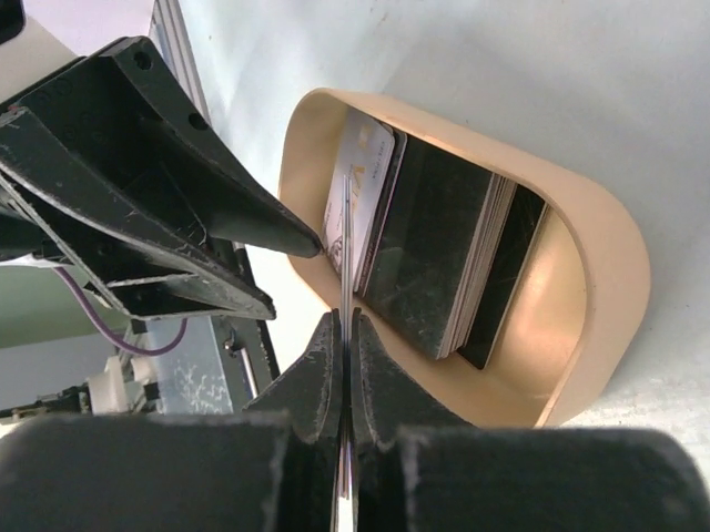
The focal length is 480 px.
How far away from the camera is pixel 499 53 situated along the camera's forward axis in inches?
7.64

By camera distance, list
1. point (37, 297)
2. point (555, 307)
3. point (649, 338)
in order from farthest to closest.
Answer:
point (37, 297)
point (555, 307)
point (649, 338)

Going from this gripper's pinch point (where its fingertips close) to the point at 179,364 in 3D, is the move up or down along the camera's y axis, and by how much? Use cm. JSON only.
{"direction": "down", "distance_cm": 12.5}

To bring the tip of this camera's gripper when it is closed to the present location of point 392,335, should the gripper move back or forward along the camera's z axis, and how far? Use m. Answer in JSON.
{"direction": "forward", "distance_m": 0.075}

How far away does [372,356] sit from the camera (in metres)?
0.104

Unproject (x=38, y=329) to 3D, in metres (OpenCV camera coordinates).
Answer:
(-1.275, 0.257, 1.902)

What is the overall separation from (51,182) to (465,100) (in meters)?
0.169

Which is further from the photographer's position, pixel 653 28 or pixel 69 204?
pixel 69 204

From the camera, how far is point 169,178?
22.7cm

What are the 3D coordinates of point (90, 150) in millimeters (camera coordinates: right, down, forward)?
(-112, -49, 200)

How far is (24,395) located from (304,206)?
6.532 ft

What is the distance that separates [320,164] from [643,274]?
0.178m

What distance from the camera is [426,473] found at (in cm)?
3.1

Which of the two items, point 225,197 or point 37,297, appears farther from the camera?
point 37,297

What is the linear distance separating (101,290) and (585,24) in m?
0.228

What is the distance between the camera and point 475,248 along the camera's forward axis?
181 millimetres

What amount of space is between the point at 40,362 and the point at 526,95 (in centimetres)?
217.1

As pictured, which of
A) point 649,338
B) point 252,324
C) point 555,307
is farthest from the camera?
point 252,324

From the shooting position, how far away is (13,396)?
5.780ft

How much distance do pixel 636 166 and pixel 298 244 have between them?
0.134 m

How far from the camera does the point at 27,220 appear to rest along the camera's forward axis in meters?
0.293

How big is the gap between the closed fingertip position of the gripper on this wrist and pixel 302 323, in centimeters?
22.3

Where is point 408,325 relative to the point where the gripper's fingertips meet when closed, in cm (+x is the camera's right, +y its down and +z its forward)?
(2.6, 1.0, 6.5)

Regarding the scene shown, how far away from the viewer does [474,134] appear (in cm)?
19.3

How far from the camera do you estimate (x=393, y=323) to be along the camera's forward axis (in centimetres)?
22.4

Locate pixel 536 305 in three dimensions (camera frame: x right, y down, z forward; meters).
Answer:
(0.071, 0.015, 0.187)

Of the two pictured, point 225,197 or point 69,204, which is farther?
point 225,197
